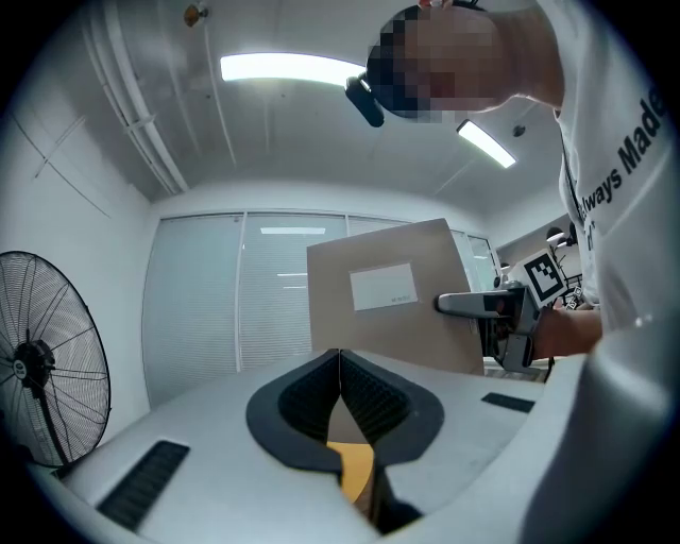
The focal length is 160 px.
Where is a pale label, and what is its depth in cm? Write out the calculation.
Position in the image: (384, 286)
Edge pixels: (352, 292), (414, 282)
Apparent span = √((414 − 352)² + (292 − 282)²) = 63 px
Actual span ≈ 8.8 cm
Distance = focal length × actual span / apparent span = 160 × 8.8 / 63 = 22.3 cm
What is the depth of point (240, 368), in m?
1.16
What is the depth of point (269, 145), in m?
1.68
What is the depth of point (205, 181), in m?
1.50
